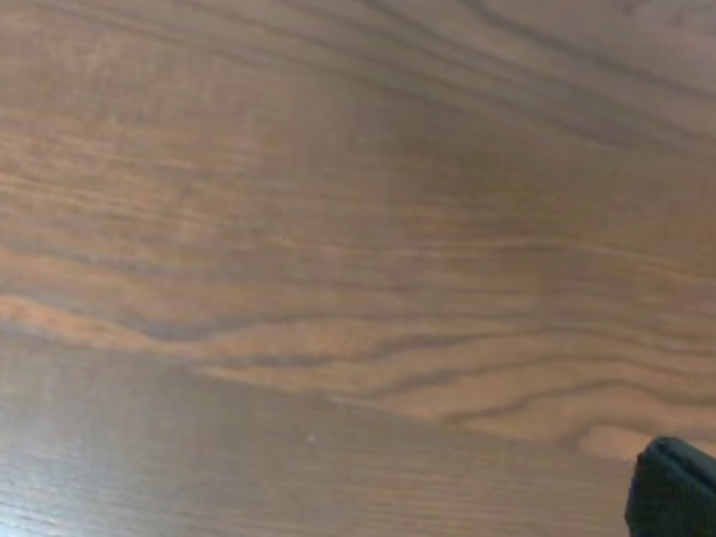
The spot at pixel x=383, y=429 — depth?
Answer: 39.4 centimetres.
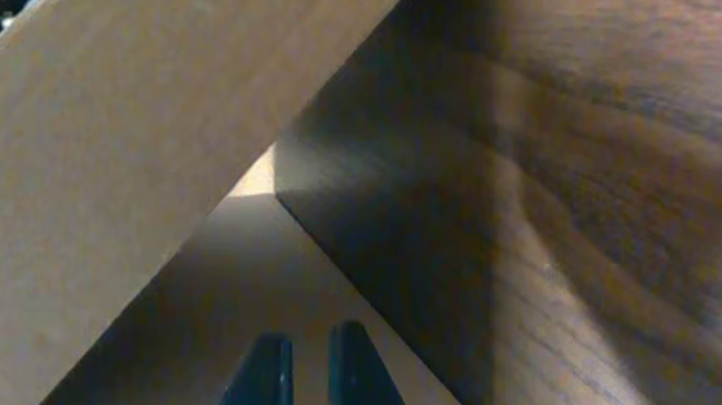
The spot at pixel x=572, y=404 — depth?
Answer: 10.0 centimetres.
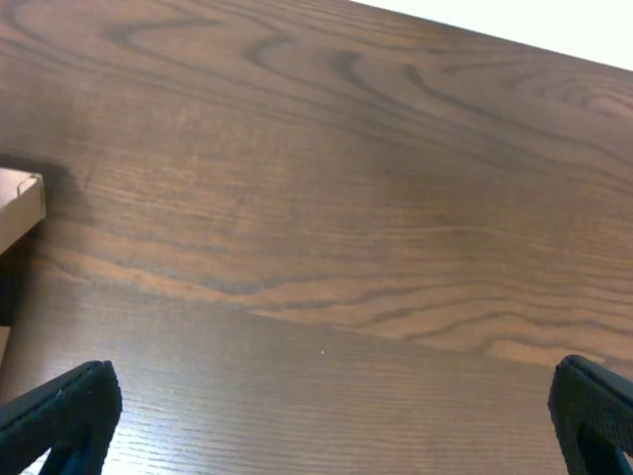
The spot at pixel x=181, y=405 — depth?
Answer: 36.2 centimetres.
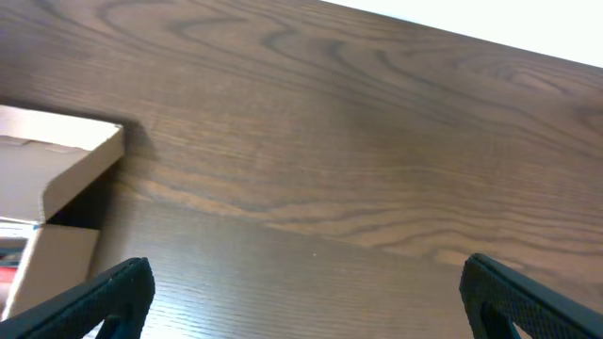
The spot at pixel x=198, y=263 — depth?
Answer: 36.9 centimetres.
